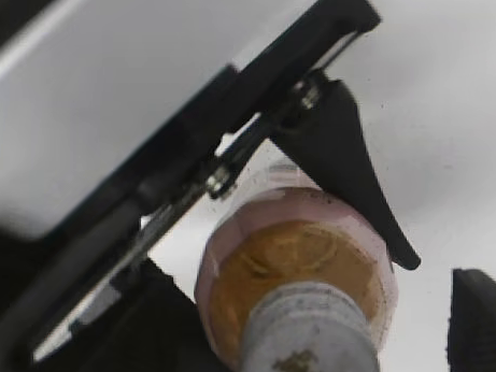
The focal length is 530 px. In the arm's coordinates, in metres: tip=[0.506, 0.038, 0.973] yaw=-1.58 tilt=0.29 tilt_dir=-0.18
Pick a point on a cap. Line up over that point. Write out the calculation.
Cap: at (309, 369)
Going straight down, the gripper lands at: (317, 312)
Error right in the picture ≈ -0.003 m
Error up in the picture ≈ -0.004 m
Picture right, in the arm's axes = (cos(yaw), sin(yaw)) = (cos(-1.58), sin(-1.58)) = (-0.009, -1.000)
Picture up, in the arm's axes = (-sin(yaw), cos(yaw)) = (1.000, -0.009)
Move = error right · picture right + error up · picture up = -0.003 · (-0.009, -1.000) + (-0.004) · (1.000, -0.009) = (-0.004, 0.003) m
Goal = tip + move = (0.506, 0.038) + (-0.004, 0.003) = (0.502, 0.041) m
Length of the move = √((-0.004)² + 0.003²) = 0.005 m
Lined up before moving (within 0.02 m)? 0.005 < 0.02, so yes
